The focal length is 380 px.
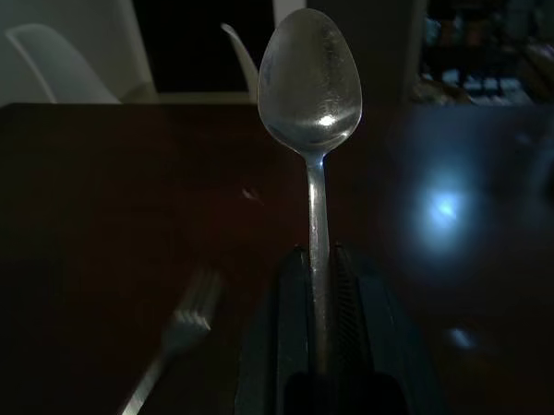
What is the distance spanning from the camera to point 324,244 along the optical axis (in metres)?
0.108

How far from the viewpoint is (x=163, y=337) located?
26.5 centimetres

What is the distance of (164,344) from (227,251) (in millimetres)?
99

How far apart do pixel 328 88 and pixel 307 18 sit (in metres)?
0.030

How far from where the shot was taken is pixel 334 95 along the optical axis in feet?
0.449

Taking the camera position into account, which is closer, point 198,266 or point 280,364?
point 280,364

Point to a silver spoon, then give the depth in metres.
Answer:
[310, 85], 0.138 metres

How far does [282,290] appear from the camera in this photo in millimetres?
85

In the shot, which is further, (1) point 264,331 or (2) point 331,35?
(2) point 331,35

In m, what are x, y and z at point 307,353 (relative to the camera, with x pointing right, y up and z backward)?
(0.006, -0.027, -0.070)

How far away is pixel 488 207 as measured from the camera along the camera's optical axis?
0.368 meters

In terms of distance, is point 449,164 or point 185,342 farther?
point 449,164

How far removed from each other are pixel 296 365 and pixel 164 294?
0.252m

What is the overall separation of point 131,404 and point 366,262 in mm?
204

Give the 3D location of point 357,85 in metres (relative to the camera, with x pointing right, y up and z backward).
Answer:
(0.031, 0.047, -0.143)

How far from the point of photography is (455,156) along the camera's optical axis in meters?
0.457

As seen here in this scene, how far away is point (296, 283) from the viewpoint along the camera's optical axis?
8.7 centimetres

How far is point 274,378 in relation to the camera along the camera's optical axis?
0.216ft
